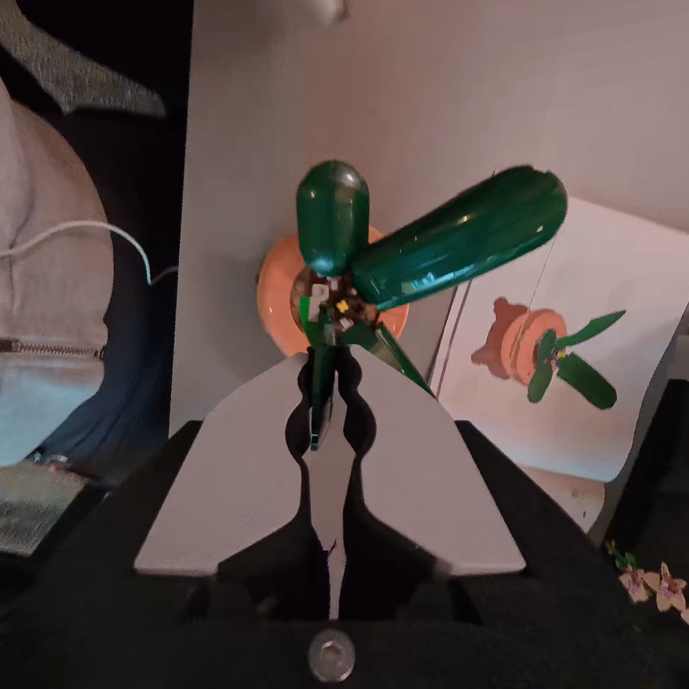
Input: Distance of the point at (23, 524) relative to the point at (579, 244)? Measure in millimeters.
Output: 1374 millimeters
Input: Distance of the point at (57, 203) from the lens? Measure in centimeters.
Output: 26.7 centimeters
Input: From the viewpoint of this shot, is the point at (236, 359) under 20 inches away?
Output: yes
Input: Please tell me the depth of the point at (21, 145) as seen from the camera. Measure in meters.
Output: 0.231 meters
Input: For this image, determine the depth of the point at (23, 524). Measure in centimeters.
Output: 98.4 centimeters
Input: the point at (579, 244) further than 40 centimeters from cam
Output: no
